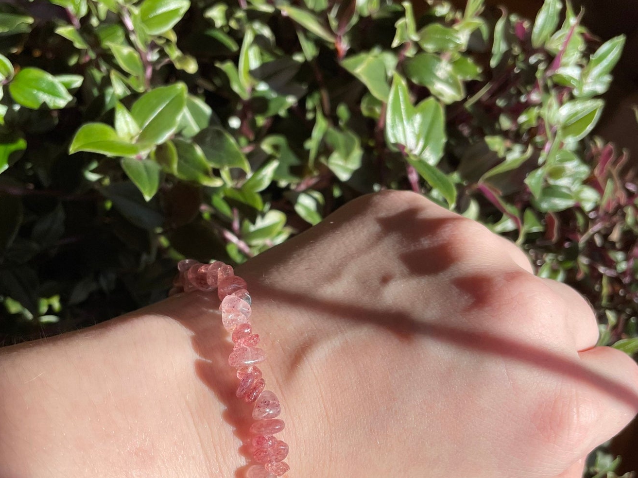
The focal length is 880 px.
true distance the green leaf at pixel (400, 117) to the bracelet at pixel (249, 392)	9 cm
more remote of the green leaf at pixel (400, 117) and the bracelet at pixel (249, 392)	the green leaf
